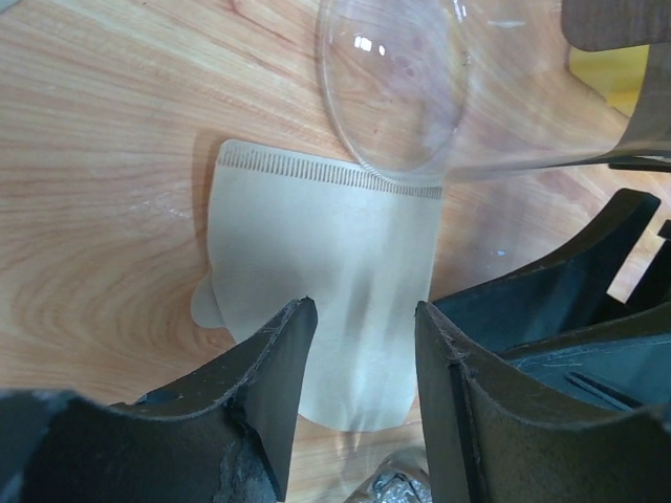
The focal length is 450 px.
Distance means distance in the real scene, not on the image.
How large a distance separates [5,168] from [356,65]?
108 millimetres

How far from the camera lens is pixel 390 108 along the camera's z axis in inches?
6.84

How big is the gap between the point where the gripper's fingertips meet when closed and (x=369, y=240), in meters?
0.039

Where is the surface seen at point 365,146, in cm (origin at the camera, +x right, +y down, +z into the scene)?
(1.1, -3.9, 16.9)

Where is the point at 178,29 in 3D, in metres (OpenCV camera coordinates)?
(-0.041, -0.058, 0.121)

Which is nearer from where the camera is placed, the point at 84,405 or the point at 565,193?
the point at 84,405

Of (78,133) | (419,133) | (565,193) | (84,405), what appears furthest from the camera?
(565,193)

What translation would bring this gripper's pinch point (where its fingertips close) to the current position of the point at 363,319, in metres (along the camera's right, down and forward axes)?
(0.004, 0.009, 0.036)

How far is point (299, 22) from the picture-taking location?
143mm

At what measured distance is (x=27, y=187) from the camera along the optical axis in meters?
0.106

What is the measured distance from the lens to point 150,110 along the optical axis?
12.0cm

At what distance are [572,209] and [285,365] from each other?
0.269m

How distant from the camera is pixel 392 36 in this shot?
0.549ft

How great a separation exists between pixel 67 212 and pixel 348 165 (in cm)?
9.0

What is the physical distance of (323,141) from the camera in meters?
0.157

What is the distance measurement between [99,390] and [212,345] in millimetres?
33

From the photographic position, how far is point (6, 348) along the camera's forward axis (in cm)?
10.9

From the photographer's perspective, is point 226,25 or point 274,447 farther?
point 226,25

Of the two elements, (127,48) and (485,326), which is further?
(485,326)

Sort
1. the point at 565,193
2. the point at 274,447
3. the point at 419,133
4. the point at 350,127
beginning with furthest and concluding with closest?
the point at 565,193 > the point at 419,133 > the point at 350,127 > the point at 274,447

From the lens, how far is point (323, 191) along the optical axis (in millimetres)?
161

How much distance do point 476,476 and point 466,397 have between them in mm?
13

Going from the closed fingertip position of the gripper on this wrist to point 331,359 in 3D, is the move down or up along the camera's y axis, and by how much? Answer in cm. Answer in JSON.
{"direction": "down", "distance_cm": 2.4}

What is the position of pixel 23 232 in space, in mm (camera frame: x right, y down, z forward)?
(-71, -4, 107)

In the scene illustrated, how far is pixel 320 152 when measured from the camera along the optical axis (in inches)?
6.18

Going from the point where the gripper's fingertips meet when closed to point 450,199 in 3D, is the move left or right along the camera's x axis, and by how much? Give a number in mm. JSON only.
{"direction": "right", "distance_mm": 46}

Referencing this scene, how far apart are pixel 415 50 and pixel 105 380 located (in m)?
0.156
